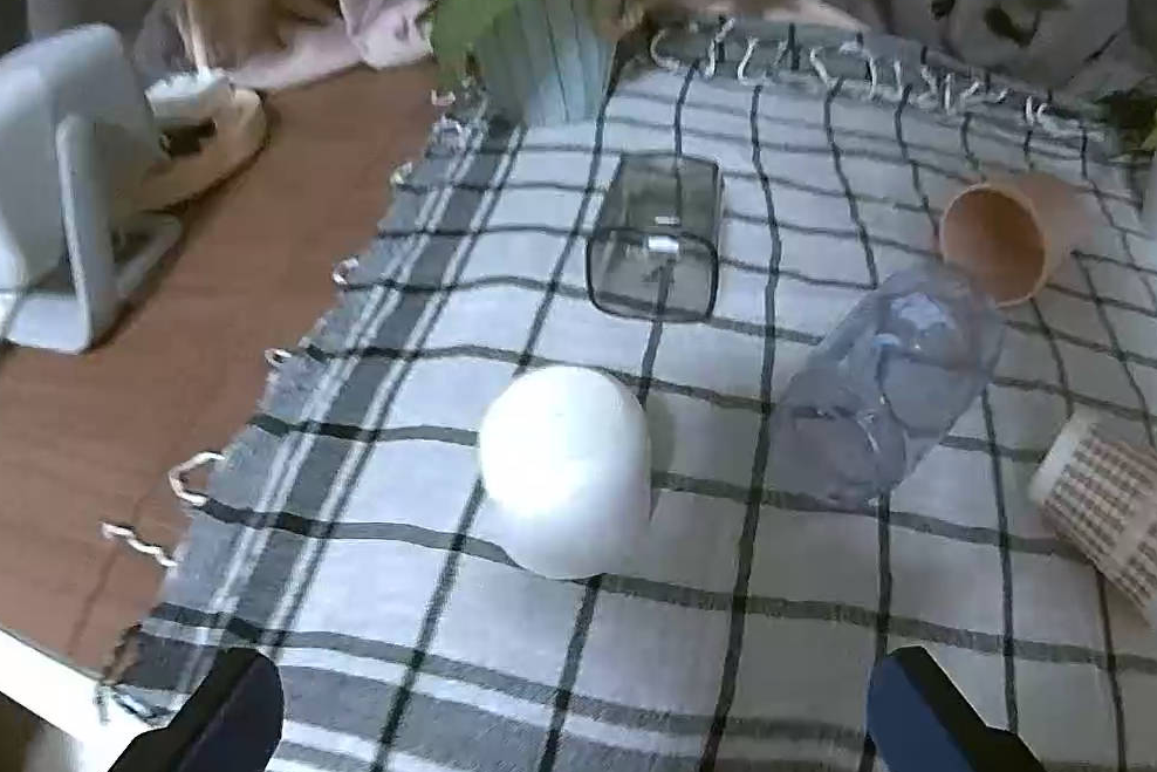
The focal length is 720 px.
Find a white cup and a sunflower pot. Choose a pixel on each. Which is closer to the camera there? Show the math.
White cup: at (567, 439), depth ≈ 24.9 cm
Sunflower pot: at (547, 53), depth ≈ 46.0 cm
Compare the depths: 24.9 < 46.0
Closer to the camera: white cup
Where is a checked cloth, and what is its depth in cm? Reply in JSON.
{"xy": [657, 725], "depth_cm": 24.6}
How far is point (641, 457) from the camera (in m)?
0.257
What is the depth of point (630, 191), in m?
0.356
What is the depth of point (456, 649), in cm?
26.8
